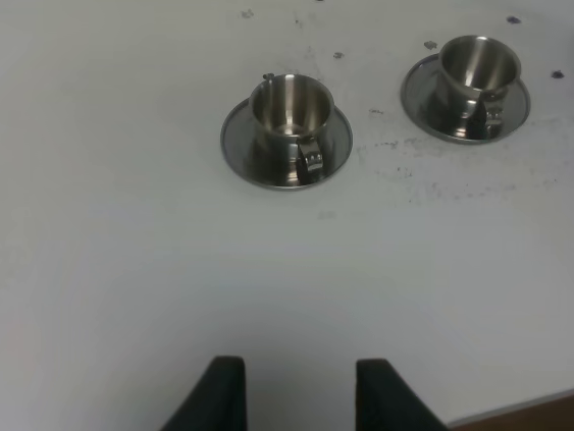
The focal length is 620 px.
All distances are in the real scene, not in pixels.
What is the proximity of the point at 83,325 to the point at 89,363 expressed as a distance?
0.025m

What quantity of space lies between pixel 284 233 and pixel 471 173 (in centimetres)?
14.5

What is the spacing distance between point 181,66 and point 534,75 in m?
0.287

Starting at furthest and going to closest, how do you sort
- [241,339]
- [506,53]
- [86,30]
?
[86,30] → [506,53] → [241,339]

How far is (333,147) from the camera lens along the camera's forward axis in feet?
1.461

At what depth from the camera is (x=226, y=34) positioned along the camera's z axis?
53.2 centimetres

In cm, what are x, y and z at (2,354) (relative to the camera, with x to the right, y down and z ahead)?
(-16.8, 8.2, 36.7)

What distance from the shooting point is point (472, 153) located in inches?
18.14

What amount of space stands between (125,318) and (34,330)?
0.178 ft

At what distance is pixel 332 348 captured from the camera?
37.1cm

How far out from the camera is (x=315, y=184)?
434 millimetres

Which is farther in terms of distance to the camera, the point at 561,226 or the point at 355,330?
the point at 561,226

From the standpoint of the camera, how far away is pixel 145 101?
486mm

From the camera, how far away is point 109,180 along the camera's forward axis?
0.442 metres

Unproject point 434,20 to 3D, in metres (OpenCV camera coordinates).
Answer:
(0.129, -0.170, 0.547)

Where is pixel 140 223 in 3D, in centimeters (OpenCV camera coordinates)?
(-10.0, 0.6, 42.1)

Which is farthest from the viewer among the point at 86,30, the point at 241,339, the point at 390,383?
the point at 86,30

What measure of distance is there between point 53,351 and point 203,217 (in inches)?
4.98

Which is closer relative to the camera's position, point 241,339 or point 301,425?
point 301,425

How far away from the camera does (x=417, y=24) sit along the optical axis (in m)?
0.544

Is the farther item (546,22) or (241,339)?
(546,22)

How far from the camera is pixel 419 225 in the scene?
1.389 feet

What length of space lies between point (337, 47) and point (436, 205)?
0.175 m
